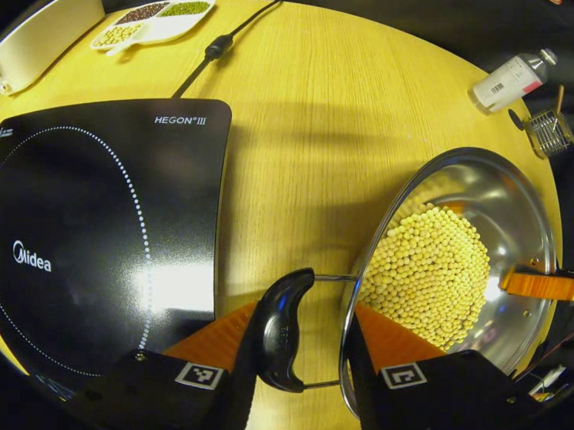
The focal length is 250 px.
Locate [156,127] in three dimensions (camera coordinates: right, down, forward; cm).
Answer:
(-9.5, -7.0, 14.8)

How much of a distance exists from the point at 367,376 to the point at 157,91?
0.32 meters

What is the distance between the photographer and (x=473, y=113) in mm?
301

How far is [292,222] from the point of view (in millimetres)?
214

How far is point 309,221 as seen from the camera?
21.6 centimetres

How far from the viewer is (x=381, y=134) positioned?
24.8cm

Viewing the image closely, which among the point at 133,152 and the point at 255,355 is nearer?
the point at 255,355

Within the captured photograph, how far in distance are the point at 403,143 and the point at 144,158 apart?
10.29 inches

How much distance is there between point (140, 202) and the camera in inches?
5.45

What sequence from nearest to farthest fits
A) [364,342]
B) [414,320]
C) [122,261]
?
[364,342], [122,261], [414,320]

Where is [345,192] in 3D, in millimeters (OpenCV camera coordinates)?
(55, -24, 227)

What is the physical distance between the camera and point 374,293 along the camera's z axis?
0.21 m

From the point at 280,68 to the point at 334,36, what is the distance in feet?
0.44

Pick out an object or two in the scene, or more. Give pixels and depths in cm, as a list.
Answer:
- handle [282,330]: 11.9 cm

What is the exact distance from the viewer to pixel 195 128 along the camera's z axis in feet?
0.50

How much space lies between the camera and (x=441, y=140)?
26.7cm

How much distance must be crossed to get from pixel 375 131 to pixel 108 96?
32.0 cm
